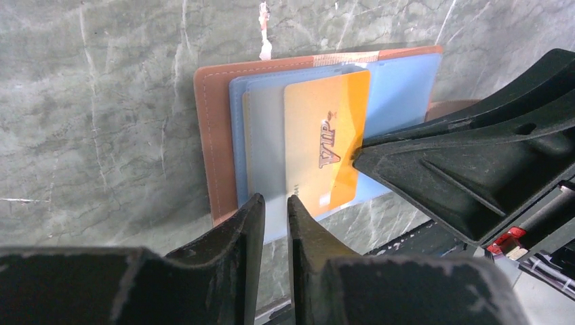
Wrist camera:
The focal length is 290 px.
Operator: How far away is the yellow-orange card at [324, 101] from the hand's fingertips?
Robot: Around 0.054 m
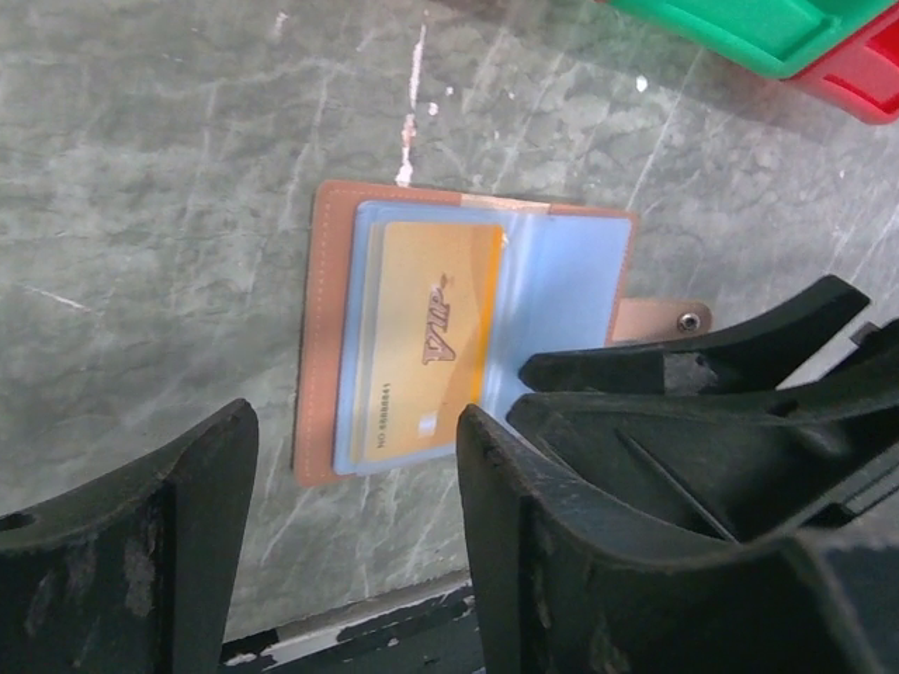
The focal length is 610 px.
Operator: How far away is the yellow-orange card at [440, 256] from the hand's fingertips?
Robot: Around 0.087 m
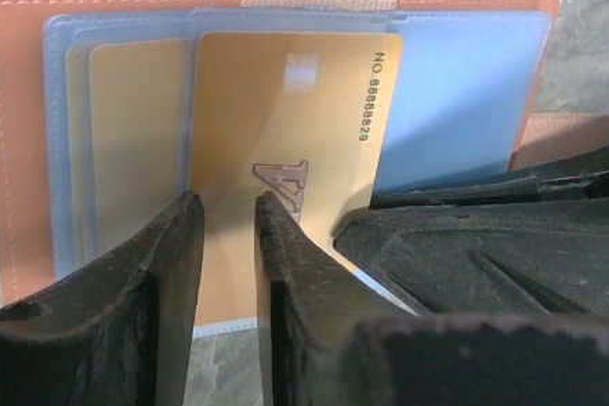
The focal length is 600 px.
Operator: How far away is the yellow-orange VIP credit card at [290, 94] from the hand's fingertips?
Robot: Around 0.032 m
